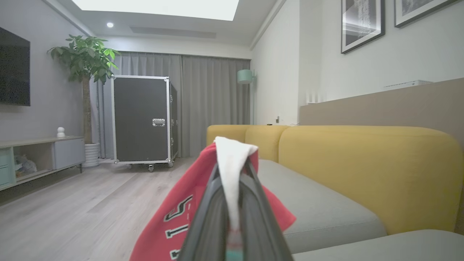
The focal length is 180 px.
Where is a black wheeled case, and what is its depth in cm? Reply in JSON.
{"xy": [143, 120], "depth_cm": 231.0}
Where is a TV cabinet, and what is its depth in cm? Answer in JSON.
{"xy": [40, 152], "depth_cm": 178.1}
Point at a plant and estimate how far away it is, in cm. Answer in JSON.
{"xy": [85, 58], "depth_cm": 235.8}
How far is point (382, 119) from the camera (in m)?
1.01
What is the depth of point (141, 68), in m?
3.26
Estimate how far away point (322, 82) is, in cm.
189.7
